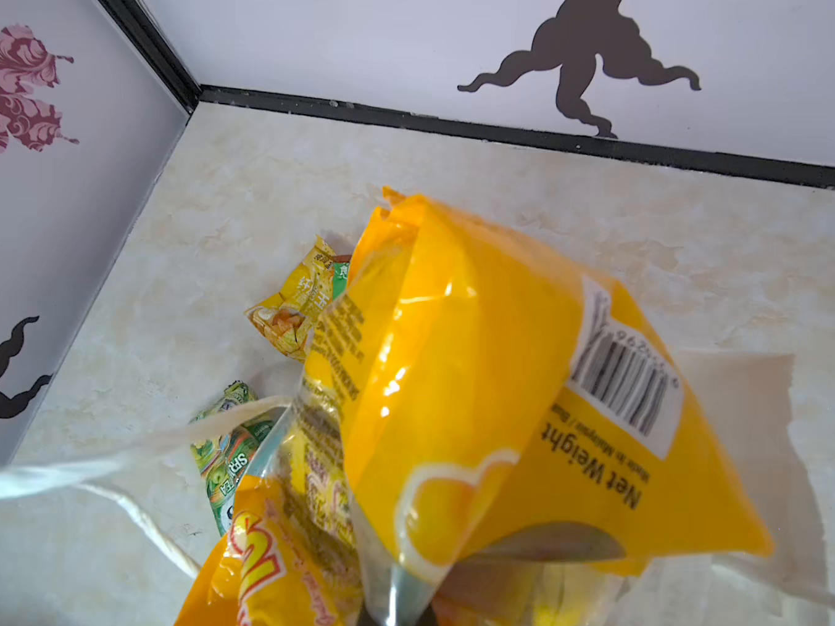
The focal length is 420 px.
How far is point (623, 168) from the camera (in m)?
0.465
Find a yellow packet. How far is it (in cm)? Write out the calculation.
Position in the image: (282, 317)
Edges: (269, 341), (334, 273)
Apparent size = √((334 − 269)² + (341 − 273)²) = 94 px
True size ≈ 10.2 cm
Distance = focal length × true size ÷ apparent size = 420 × 10.2 ÷ 94 = 45.6 cm
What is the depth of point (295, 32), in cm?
52.9
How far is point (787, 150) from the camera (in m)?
0.444
